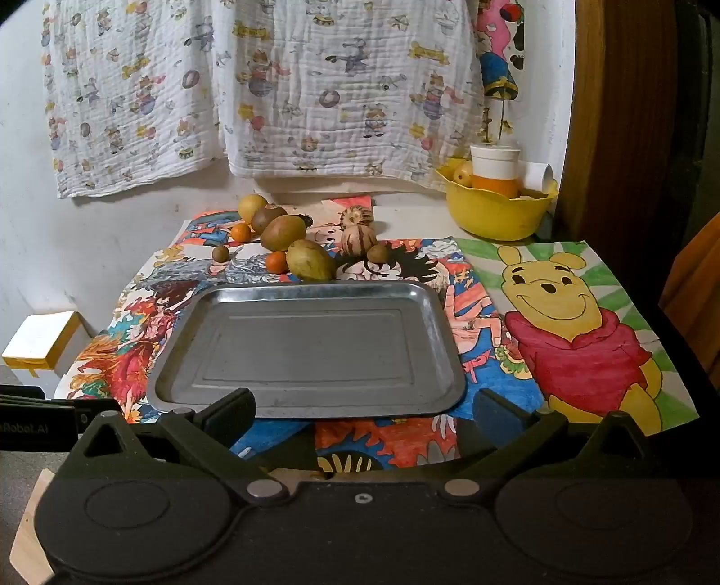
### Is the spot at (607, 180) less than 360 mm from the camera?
no

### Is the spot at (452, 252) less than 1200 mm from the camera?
yes

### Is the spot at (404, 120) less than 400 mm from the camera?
no

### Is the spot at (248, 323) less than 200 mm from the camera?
no

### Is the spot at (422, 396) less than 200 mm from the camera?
no

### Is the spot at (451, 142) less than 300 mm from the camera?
no

